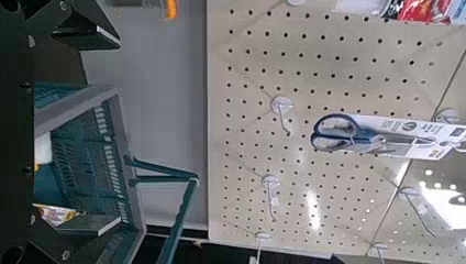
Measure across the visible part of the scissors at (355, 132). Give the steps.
Real size ≈ 14.4 cm
Edges: (315, 131), (417, 136)
Apparent size = √((417 − 315)² + (136 − 131)²) = 102 px
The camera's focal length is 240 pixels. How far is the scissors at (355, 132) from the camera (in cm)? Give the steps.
Distance = focal length × real size / apparent size = 240 × 14.4 / 102 = 33.9 cm
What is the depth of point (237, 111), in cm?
44.3
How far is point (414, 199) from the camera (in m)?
0.497
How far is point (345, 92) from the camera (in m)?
0.407
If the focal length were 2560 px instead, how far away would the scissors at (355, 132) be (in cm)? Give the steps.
Distance = focal length × real size / apparent size = 2560 × 14.4 / 102 = 361.4 cm
